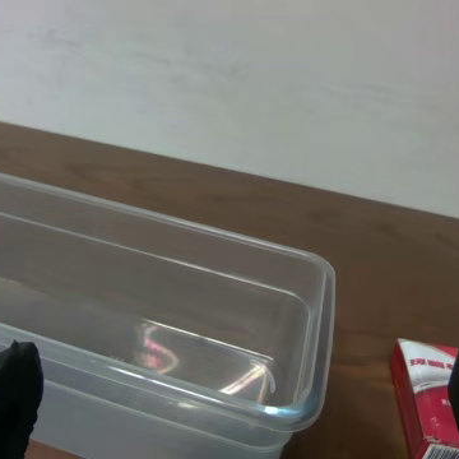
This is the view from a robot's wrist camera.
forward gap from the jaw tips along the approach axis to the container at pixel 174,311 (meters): 0.211
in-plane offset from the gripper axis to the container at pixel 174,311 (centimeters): left: 6.0 and down: 13.5
